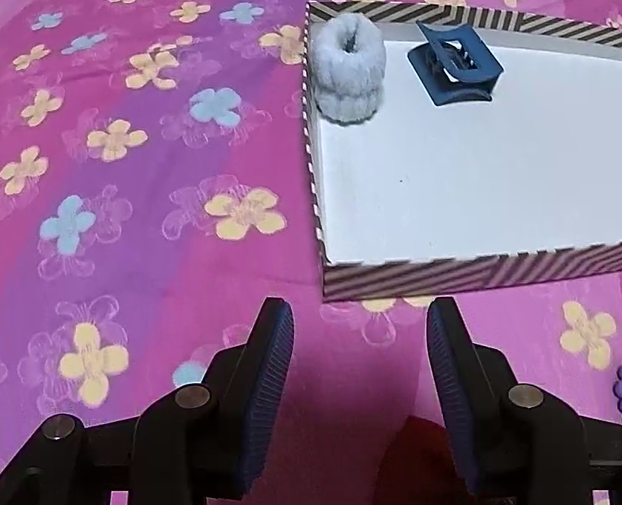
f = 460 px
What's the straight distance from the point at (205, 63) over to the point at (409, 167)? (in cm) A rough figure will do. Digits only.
18
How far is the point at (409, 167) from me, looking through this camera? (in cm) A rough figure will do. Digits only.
27
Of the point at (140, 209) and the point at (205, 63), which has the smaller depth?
point at (140, 209)
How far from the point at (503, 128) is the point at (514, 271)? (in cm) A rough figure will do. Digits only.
13
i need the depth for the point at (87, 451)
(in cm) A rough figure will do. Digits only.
7
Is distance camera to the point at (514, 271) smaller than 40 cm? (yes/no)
Yes
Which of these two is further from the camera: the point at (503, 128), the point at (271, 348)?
point at (503, 128)
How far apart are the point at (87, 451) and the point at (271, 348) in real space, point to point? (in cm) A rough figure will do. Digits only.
5
